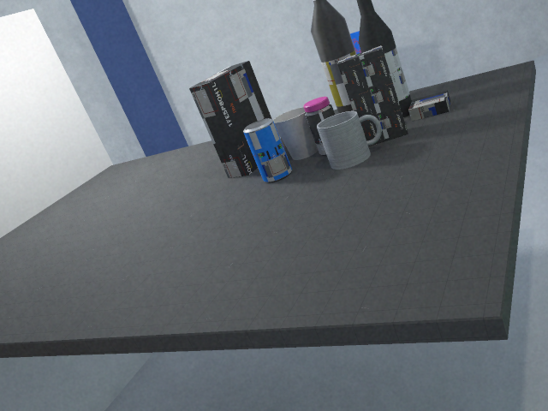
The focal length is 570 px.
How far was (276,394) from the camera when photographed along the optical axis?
63.24 inches

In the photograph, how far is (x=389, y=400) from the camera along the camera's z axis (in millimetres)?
1417

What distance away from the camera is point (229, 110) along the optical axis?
1284 mm

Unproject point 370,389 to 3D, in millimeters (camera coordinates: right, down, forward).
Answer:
(251, 477, 1479)

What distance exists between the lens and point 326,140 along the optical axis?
111.0 cm

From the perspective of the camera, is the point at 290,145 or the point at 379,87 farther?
the point at 290,145

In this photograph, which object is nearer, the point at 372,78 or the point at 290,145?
the point at 372,78

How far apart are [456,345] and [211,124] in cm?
86.0

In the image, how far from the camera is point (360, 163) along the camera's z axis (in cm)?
111.3

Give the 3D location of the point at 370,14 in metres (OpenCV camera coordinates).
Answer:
(0.207, -0.409, 1.219)

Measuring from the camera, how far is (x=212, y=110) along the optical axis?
127.5cm

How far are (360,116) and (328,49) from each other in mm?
277

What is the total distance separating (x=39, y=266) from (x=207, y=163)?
1.628 feet

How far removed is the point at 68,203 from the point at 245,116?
705mm

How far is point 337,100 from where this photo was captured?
4.652 feet

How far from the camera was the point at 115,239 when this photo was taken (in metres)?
1.25

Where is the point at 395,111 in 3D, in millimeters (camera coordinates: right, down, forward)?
(245, -190, 1149)

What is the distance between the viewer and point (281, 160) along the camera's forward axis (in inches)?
46.74

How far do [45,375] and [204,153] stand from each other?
0.79 metres

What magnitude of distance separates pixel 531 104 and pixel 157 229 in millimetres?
798
